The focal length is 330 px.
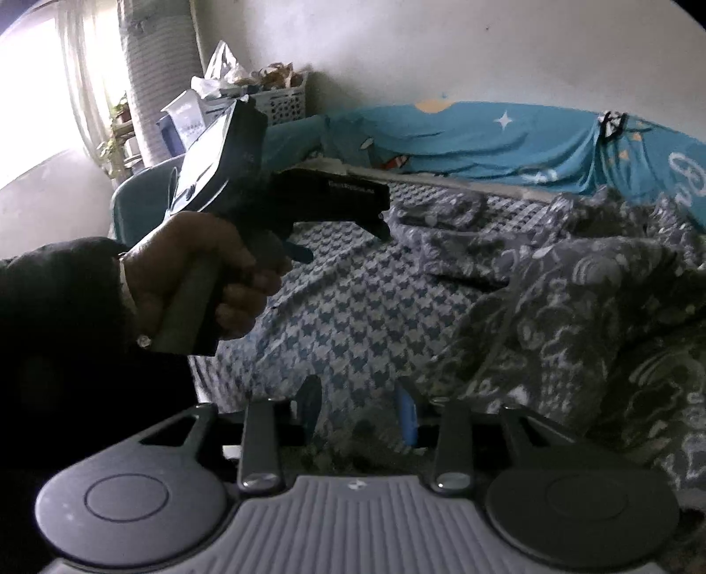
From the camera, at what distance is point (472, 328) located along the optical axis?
220 mm

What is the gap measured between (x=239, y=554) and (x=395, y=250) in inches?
15.49

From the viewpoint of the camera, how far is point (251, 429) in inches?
2.93

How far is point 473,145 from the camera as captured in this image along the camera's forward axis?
550mm

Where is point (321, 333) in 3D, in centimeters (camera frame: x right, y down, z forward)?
(-3.1, 2.5, 29.4)

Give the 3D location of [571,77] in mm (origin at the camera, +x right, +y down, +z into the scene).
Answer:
(411, -433, 404)

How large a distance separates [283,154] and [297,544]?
839 mm

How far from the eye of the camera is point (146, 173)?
0.556 metres

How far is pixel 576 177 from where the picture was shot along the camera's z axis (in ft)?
1.390

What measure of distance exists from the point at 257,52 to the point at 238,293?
127.8 cm

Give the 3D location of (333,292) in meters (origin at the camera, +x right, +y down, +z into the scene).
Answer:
(-0.023, -0.015, 0.346)

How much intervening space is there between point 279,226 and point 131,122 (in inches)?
70.51

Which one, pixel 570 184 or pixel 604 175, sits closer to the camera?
pixel 604 175

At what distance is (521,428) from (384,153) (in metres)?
0.749

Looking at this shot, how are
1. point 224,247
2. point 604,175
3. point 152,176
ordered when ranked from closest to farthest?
point 224,247
point 604,175
point 152,176

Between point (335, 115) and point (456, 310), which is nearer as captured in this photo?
point (456, 310)

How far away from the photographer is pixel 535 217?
419mm

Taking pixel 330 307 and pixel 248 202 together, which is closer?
pixel 248 202

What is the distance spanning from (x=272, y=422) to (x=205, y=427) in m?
0.017

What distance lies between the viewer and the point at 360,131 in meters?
0.735

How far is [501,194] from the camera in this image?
51.5 centimetres

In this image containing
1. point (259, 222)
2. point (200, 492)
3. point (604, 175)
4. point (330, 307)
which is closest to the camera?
point (200, 492)

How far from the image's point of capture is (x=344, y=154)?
0.793 m
